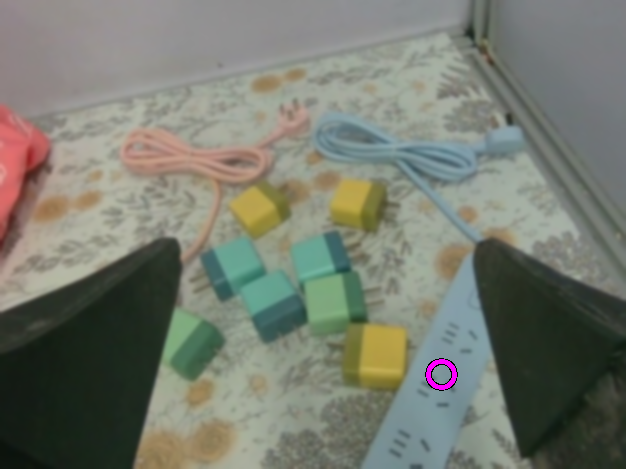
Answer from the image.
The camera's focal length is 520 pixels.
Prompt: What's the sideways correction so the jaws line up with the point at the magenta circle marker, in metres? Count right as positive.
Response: 0.077

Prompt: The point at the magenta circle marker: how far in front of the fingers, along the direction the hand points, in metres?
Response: 0.046

